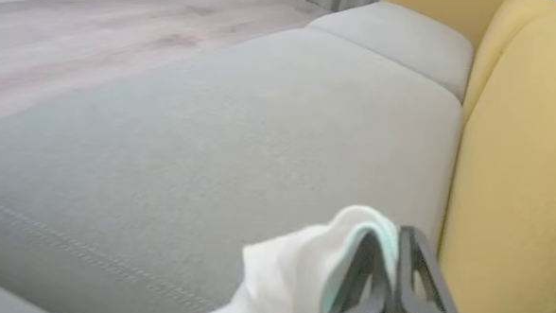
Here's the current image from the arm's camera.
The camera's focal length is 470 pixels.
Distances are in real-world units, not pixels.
distance between point [128, 27] and point [437, 49]: 1.2m
point [259, 22] z-depth: 2.7m
closer to viewer point [411, 67] vs point [217, 24]: point [411, 67]
farther object (point [128, 27] | point [334, 164]): point [128, 27]
point [437, 49] depth: 1.7m
